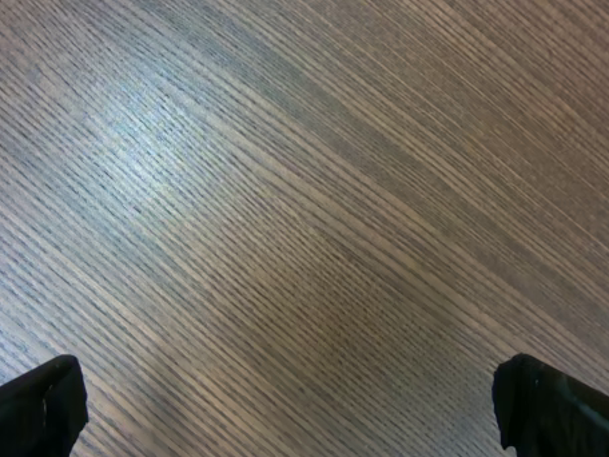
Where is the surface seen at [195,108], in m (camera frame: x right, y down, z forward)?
(-0.038, -0.042, 0.152)

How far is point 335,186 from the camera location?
6.16 inches

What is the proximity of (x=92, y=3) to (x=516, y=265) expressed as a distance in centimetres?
18.0

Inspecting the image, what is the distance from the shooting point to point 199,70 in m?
0.153

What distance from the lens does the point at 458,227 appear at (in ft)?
0.530

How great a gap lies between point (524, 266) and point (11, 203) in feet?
0.602

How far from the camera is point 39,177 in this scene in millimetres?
144

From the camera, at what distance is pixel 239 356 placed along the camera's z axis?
0.149 meters

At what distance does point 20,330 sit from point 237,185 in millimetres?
86

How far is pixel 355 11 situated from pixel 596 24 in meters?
0.099

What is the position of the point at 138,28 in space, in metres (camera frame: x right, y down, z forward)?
(-0.059, -0.071, 0.151)

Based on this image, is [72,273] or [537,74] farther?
[537,74]

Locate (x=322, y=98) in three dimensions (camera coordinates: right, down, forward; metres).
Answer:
(0.006, -0.047, 0.158)

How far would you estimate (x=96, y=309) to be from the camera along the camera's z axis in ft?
0.471

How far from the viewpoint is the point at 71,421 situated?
90 mm

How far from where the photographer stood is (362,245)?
0.157 m

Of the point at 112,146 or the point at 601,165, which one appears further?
the point at 601,165

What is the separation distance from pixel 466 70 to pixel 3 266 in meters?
0.179

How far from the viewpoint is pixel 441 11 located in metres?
0.166

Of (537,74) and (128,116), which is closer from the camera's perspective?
(128,116)

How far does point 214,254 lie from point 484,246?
0.099 metres
